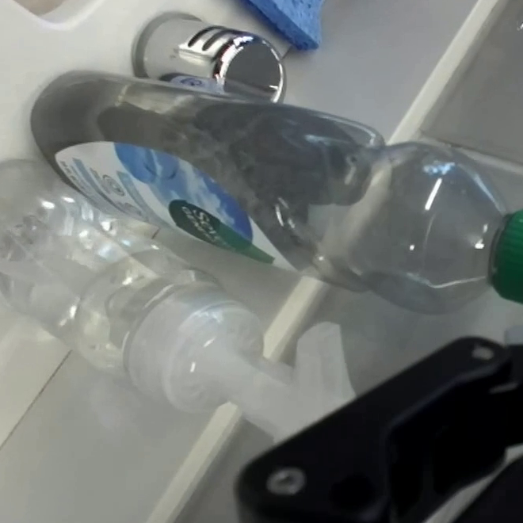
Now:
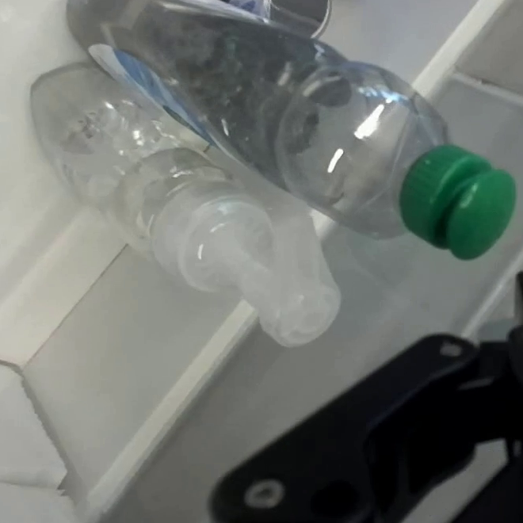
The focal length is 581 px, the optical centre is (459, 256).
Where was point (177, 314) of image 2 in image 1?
[140, 432]
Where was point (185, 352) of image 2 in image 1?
[156, 476]
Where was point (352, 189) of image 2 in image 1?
moved
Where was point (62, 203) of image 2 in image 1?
out of view
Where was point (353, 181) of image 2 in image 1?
moved
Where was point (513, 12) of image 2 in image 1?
[474, 73]
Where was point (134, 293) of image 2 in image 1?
[83, 411]
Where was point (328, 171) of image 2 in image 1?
moved
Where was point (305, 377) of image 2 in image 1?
hidden
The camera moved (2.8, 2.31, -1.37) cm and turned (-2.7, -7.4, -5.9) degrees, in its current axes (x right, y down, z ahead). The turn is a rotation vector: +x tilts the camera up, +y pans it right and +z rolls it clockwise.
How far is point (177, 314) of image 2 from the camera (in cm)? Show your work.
In image 1: (140, 432)
Lens distortion: small
Corrected for the turn = (140, 432) rotated by (2.7, 7.4, 5.9) degrees = (221, 366)
Parallax in y = 366 - 314 = 52 px
Pixels from centre = 366 - 256 = 110 px
Depth = (focal length × move down - pixels from centre × move ahead) / parallax = (581 × 2.31 - 110 × (-1.37)) / 52 = (1342.11 - (-150.7)) / 52 = 1492.81 / 52 = 28.7 cm
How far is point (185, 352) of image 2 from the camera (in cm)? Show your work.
In image 1: (156, 476)
Lens distortion: small
Corrected for the turn = (156, 476) rotated by (2.7, 7.4, 5.9) degrees = (232, 408)
Parallax in y = 408 - 352 = 56 px
Pixels from centre = 408 - 256 = 152 px
Depth = (focal length × move down - pixels from centre × move ahead) / parallax = (581 × 2.31 - 152 × (-1.37)) / 56 = (1342.11 - (-208.24)) / 56 = 1550.35 / 56 = 27.7 cm
